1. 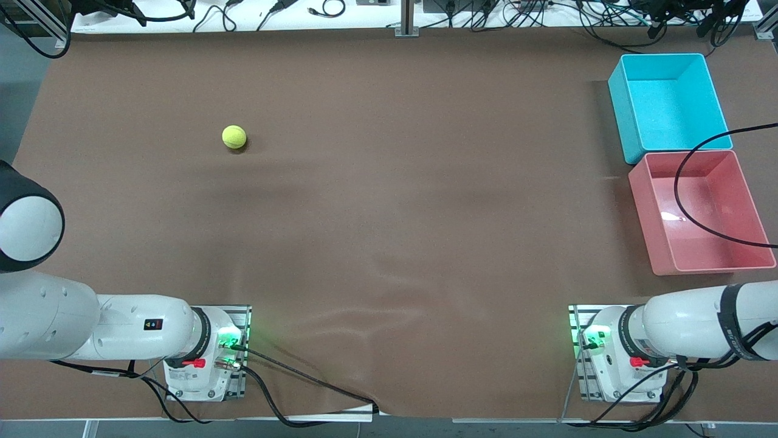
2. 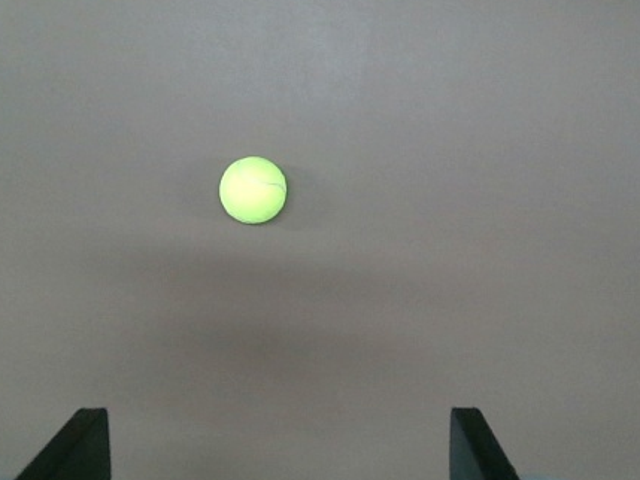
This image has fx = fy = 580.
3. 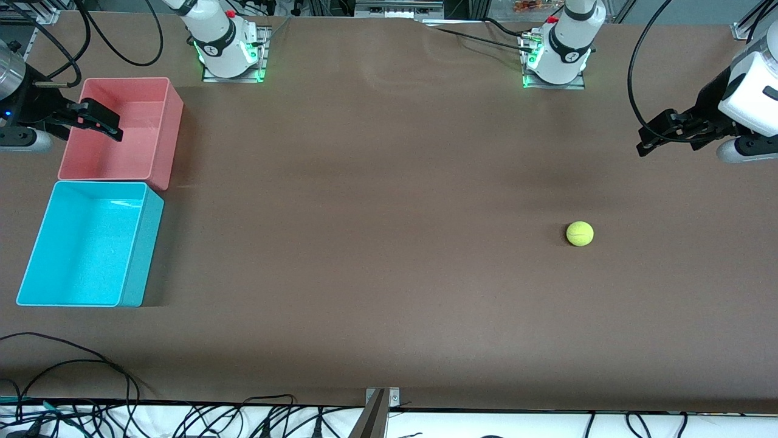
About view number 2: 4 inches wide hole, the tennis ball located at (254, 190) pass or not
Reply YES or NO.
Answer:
YES
